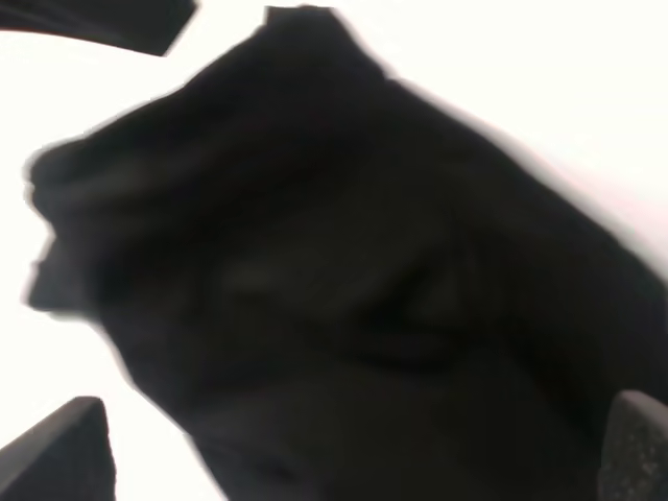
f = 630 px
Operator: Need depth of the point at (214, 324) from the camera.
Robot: 23.8 centimeters
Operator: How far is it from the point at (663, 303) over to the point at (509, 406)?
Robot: 6.0 centimeters
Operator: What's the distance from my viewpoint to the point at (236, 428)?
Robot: 23.5 centimeters
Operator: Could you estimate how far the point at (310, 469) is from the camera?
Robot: 22.4 centimeters
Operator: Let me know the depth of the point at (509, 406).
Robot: 21.6 centimeters
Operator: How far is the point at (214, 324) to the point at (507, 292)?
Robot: 10.9 centimeters
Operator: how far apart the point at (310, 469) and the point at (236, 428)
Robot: 3.2 centimeters
